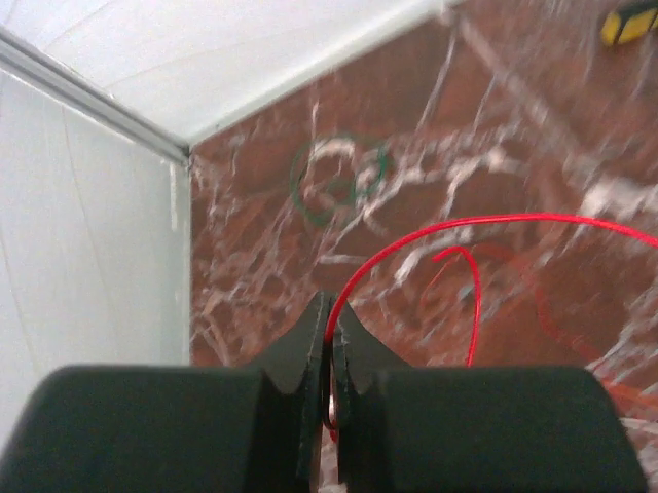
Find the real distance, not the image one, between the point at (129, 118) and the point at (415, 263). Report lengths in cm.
47.0
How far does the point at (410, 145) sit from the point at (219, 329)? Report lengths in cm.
31.2
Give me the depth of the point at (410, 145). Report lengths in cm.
43.4
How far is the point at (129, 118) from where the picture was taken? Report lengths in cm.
58.3
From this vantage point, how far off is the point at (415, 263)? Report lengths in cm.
39.2
